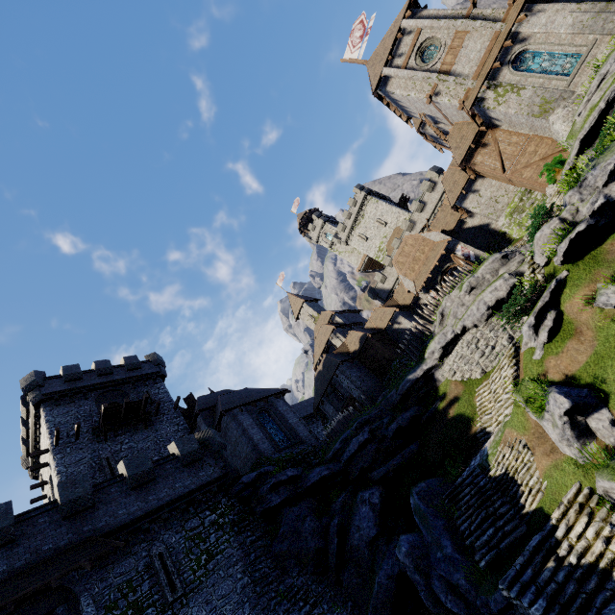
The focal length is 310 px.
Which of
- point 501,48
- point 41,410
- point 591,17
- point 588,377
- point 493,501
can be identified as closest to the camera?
point 588,377

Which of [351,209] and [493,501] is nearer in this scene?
[493,501]

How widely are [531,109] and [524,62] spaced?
11.0 ft

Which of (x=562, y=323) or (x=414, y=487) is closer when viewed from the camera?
(x=562, y=323)

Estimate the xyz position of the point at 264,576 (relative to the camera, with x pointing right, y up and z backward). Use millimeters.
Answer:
(-2258, -14180, -16234)

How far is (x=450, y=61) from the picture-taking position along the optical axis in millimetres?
23016

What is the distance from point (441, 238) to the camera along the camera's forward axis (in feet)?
98.0

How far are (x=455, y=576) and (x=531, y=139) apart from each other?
26944 millimetres

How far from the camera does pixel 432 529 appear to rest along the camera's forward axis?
537 inches

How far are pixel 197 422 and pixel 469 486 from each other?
22.1m

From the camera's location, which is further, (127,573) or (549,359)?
(127,573)

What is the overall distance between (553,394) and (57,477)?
29.8 meters

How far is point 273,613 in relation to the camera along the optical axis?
15039 mm

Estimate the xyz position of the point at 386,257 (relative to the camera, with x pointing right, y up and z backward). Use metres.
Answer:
(12.74, 8.11, -49.41)

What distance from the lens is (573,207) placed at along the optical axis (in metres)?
12.9

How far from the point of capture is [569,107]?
18297mm

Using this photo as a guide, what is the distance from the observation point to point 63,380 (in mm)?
27734

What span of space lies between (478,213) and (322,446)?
25.5 metres

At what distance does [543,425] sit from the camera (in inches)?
435

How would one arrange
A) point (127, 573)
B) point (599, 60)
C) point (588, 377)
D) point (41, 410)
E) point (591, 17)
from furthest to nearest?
point (41, 410) → point (591, 17) → point (599, 60) → point (127, 573) → point (588, 377)

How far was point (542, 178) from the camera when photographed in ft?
72.2

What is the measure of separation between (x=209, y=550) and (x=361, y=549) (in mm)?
8214

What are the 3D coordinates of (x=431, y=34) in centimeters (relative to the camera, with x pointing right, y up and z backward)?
(959, 2107, -2370)
